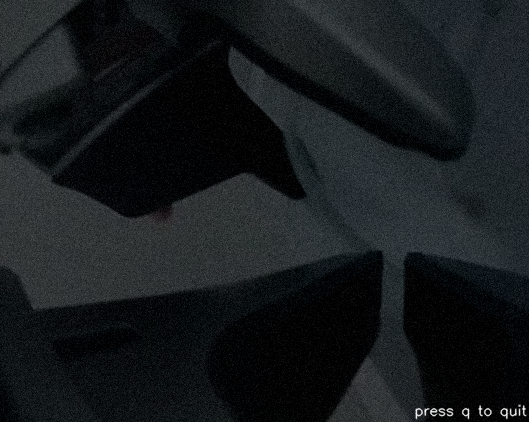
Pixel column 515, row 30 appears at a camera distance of 171 mm.
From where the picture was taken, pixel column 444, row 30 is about 214 mm away.
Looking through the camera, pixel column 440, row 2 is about 184 mm away.
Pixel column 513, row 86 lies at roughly 198 mm from the camera.
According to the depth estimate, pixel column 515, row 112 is 206 mm from the camera.
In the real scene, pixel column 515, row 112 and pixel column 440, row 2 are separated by 157 mm, point to point.
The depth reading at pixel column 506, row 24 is 178 mm.
